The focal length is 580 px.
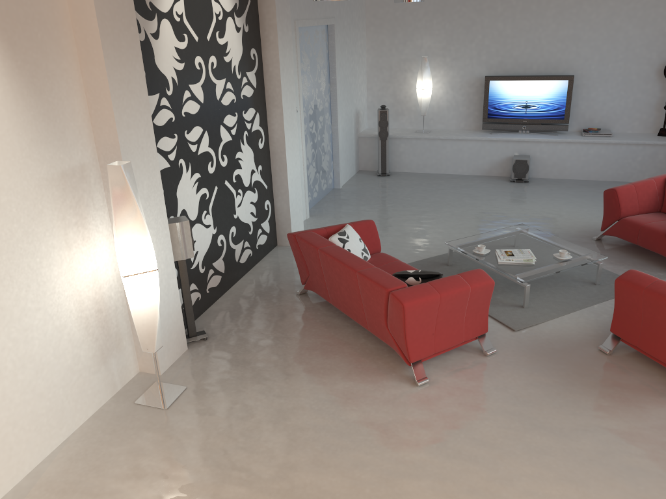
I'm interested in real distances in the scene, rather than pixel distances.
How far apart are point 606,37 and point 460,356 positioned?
673cm

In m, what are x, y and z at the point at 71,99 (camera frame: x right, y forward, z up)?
(-1.68, 3.71, 0.97)

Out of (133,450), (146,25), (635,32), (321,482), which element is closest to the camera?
(321,482)

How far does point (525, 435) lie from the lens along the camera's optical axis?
3772mm

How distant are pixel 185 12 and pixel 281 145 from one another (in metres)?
2.03

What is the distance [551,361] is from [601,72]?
20.9 feet

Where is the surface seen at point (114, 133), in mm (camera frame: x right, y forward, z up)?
(-1462, 3863, 778)

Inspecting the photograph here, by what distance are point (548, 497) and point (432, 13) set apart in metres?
8.23

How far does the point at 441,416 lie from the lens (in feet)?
13.1

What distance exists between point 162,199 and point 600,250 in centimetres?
486

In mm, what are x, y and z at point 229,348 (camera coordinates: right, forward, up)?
(-878, 4910, -844)

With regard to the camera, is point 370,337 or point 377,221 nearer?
point 370,337

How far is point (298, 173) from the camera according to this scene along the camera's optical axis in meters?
7.03

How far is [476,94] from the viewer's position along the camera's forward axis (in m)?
9.80

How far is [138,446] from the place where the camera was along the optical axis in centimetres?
382

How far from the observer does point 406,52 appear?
390 inches

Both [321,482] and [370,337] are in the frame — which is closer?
[321,482]

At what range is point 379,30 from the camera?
32.5ft

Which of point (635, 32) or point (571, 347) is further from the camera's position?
point (635, 32)

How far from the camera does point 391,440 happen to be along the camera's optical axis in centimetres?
377

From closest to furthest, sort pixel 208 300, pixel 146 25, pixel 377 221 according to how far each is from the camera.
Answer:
pixel 146 25 → pixel 208 300 → pixel 377 221

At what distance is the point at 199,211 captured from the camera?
5.31 metres

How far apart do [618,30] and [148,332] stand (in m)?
8.38
